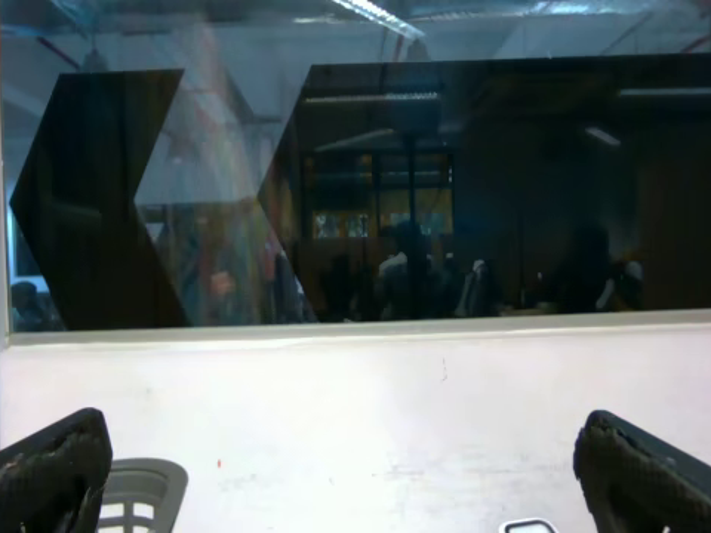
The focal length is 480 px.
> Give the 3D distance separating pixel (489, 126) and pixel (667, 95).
Roughly 0.294 m
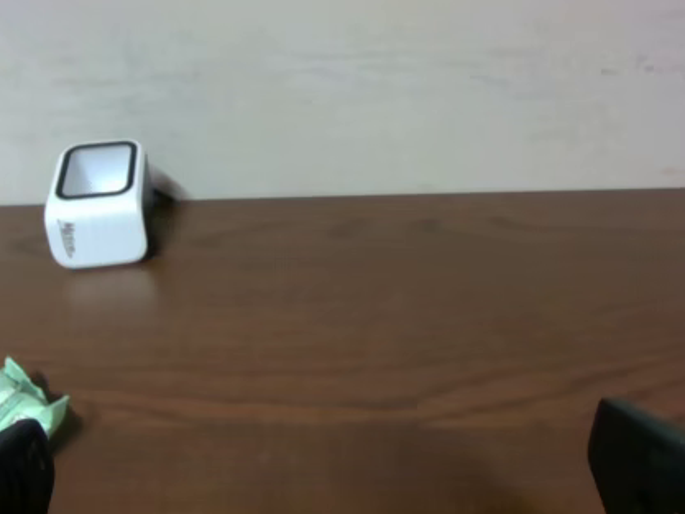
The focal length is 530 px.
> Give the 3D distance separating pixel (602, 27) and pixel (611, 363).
Roughly 0.324 m
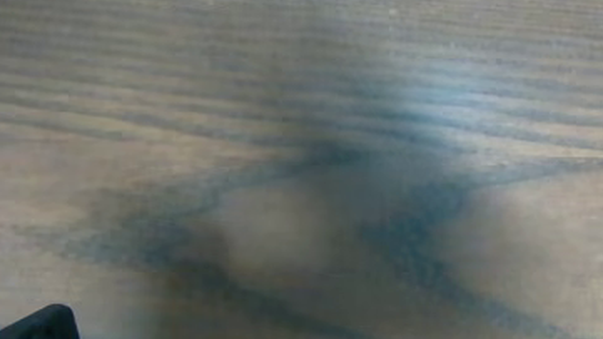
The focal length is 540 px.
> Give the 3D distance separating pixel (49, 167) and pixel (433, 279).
Roughly 0.148 m
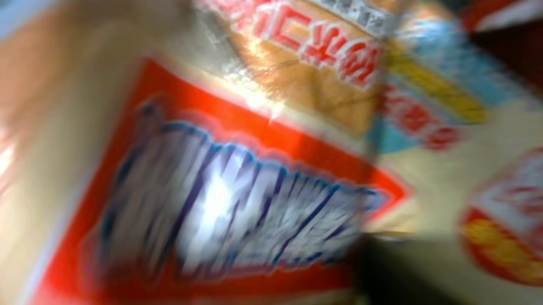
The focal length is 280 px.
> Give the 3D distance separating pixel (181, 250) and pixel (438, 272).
Roughly 0.086 m
